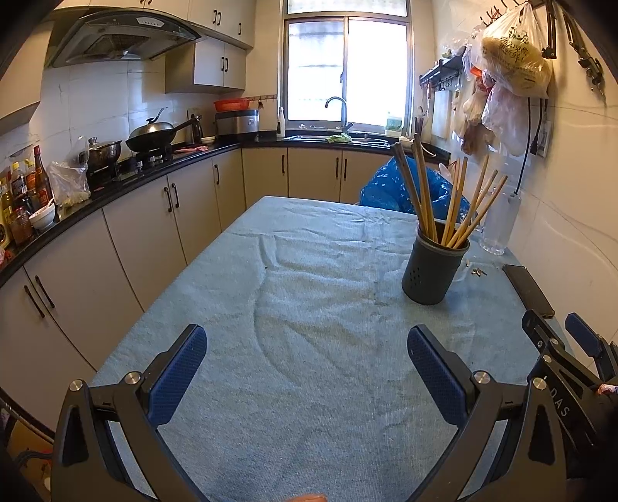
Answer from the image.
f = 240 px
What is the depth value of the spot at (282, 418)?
18.4 cm

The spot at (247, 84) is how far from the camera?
171.1 cm

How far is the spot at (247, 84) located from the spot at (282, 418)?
237.5 cm

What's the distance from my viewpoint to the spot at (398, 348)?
25.3 cm

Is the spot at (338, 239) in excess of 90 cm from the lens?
no

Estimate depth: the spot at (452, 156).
118.8 cm

